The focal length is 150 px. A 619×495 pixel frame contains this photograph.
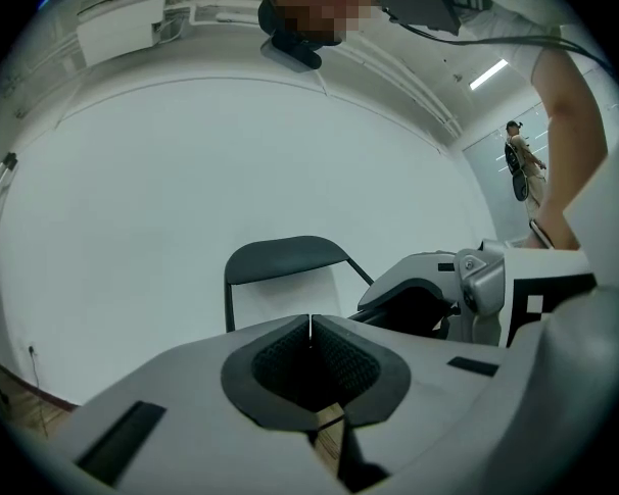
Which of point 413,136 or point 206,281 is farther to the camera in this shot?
point 413,136

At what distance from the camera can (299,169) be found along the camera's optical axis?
2.576ft

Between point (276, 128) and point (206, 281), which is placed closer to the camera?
point (206, 281)

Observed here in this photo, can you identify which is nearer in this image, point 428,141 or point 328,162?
point 328,162

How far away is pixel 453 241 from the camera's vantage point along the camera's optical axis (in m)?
1.586

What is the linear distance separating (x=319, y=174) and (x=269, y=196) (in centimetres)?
34.2

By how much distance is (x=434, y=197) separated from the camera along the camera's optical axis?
1535mm

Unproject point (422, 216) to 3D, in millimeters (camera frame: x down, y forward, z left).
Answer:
(-290, 1278, -1092)

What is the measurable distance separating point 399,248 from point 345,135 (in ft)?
3.183

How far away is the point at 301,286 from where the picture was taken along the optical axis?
68.6 centimetres

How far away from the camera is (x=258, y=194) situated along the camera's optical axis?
0.668 metres

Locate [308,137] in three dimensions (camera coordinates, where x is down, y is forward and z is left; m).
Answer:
(-0.715, 0.865, 0.004)

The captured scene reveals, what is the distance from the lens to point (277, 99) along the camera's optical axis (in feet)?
2.726

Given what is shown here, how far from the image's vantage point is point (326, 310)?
2.335 feet

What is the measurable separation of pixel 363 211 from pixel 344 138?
0.625 metres

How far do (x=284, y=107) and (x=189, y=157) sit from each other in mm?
742

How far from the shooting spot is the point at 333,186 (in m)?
0.862
